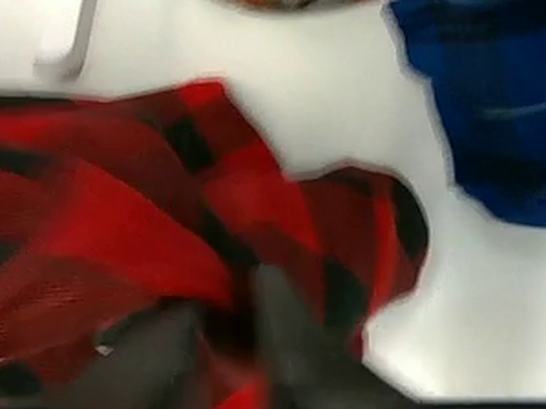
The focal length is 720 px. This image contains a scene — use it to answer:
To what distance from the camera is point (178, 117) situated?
0.475 metres

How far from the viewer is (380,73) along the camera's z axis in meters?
0.478

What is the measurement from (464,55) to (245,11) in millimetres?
168

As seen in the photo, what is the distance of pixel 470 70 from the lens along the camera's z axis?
41.7cm

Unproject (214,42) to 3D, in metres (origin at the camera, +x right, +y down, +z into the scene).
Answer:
(-0.042, -0.116, 0.511)

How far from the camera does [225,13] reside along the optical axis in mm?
513

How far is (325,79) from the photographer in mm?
487

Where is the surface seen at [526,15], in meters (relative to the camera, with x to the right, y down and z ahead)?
(0.135, -0.101, 0.384)

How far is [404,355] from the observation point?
0.447 metres

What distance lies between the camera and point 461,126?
1.324 feet

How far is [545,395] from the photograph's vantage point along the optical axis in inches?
16.79

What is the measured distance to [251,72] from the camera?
500 millimetres

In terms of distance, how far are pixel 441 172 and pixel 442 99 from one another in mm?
63

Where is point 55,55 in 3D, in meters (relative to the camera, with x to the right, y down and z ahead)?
(-0.162, -0.111, 0.521)

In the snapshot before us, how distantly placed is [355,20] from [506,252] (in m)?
0.182
